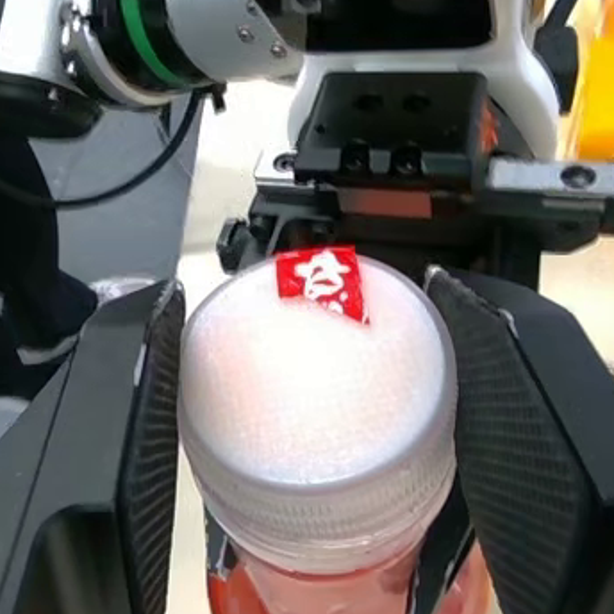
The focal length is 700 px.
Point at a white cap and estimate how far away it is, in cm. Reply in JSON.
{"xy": [318, 414], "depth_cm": 8.5}
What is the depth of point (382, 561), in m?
0.10
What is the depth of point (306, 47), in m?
0.15
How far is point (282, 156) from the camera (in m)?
0.15
